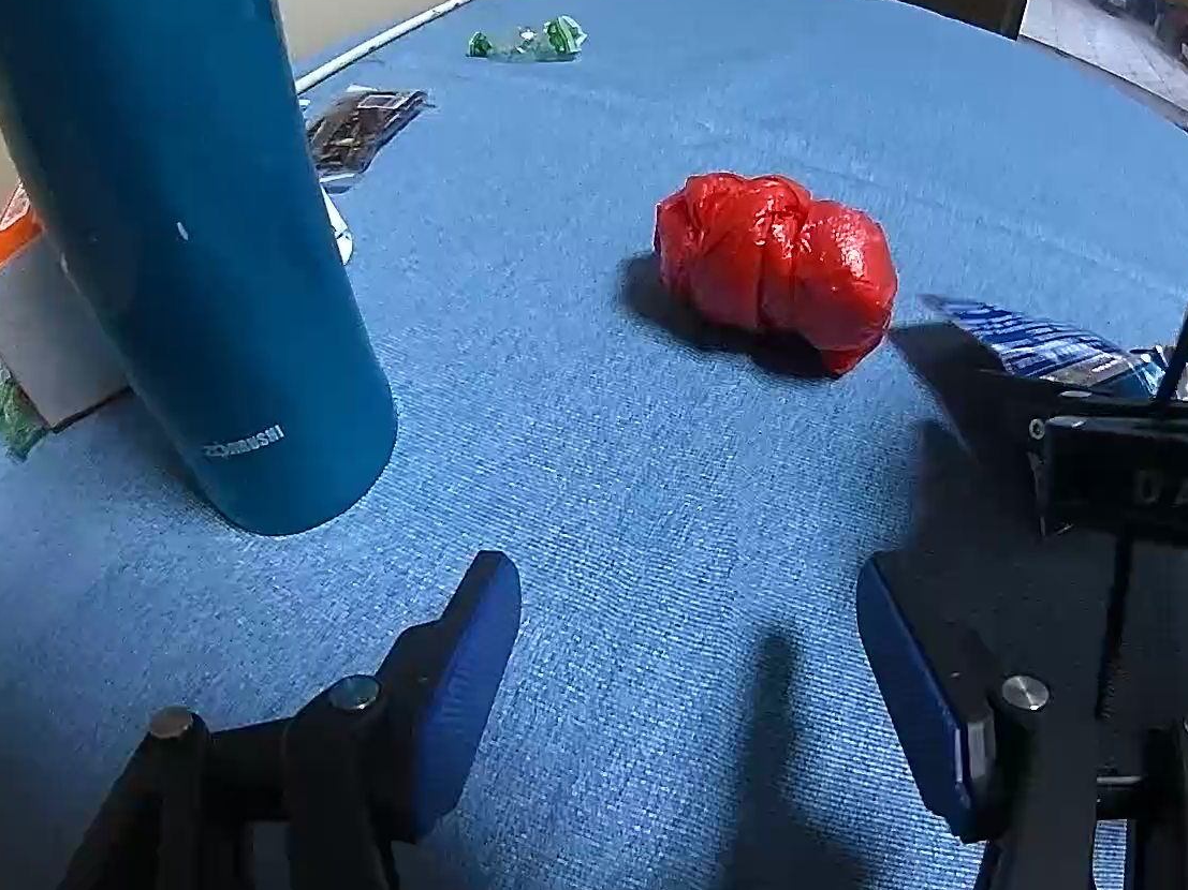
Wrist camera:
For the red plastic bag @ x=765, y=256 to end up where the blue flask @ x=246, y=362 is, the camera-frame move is 11 cm left, 3 cm down and 6 cm back.
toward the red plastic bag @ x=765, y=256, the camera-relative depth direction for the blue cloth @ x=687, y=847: farther
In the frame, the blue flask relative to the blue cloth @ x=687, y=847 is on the left.
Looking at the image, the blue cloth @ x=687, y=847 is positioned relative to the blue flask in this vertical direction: down.
